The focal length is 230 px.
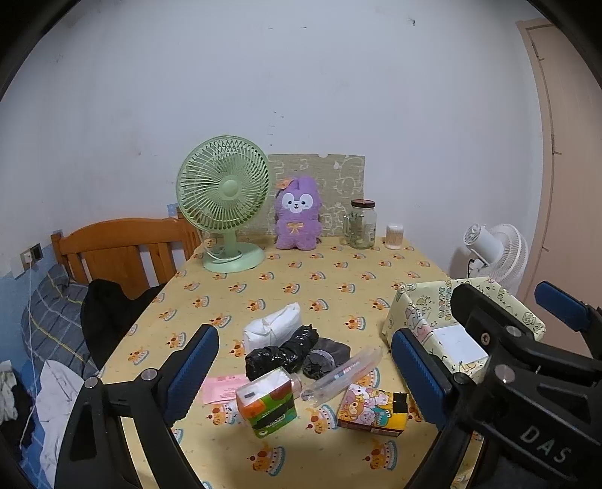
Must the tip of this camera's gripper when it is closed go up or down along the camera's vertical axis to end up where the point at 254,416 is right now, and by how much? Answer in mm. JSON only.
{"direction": "down", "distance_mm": 104}

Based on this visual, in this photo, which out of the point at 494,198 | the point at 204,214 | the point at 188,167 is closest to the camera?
the point at 188,167

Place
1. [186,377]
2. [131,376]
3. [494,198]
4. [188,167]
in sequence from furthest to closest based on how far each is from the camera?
[494,198] → [188,167] → [131,376] → [186,377]

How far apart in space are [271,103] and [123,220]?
26.76 inches

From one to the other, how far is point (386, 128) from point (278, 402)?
786 millimetres

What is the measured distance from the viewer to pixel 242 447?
0.591 feet

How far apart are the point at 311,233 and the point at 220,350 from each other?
0.431 meters

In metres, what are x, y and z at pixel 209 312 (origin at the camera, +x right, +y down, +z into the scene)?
(-0.177, 0.091, 0.404)

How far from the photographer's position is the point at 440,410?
2.28 inches

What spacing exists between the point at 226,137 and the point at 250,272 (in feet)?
1.039

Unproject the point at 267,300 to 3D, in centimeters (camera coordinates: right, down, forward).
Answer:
(-7.0, 7.3, 44.3)

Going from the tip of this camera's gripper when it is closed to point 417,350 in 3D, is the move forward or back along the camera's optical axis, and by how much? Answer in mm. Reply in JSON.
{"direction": "back", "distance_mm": 44}

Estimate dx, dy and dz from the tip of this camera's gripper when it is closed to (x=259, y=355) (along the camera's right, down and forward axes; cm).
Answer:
(-4.9, 6.9, 11.3)

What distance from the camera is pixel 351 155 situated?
26.56 inches

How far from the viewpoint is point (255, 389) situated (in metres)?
0.185

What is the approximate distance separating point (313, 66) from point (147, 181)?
2.254 feet

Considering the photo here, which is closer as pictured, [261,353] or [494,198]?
[261,353]

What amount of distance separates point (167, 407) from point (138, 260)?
92.7 cm

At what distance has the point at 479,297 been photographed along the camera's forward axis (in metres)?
0.081

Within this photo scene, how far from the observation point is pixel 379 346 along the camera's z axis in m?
0.323

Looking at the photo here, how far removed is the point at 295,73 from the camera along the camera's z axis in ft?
1.796

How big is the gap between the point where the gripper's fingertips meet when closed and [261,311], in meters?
0.294

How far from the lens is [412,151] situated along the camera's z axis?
2.188 feet

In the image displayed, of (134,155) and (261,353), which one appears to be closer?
(261,353)

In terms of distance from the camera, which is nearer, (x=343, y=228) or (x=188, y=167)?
(x=188, y=167)

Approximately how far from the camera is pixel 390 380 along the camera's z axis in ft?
0.858

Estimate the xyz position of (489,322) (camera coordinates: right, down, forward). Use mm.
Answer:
(76, 24, 69)
